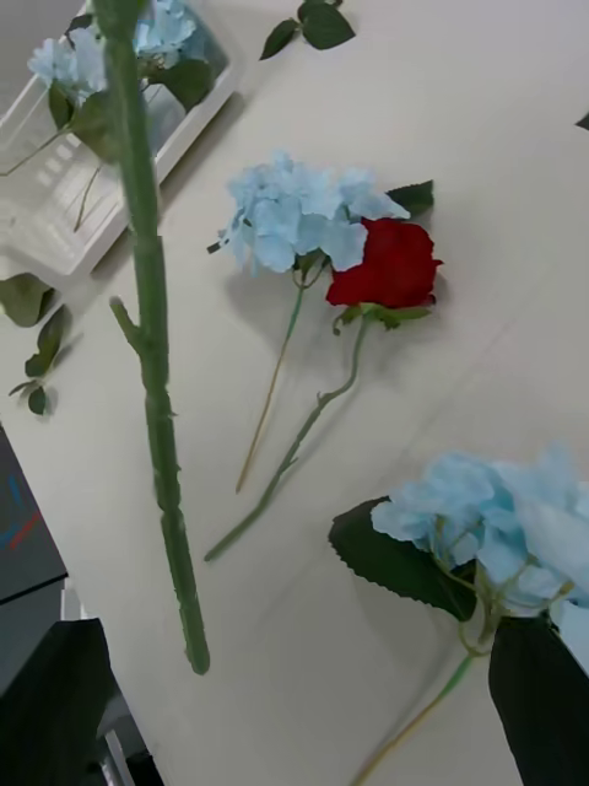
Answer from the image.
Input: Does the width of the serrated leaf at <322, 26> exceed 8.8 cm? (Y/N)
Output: N
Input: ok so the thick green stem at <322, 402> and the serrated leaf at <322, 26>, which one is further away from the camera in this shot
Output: The serrated leaf
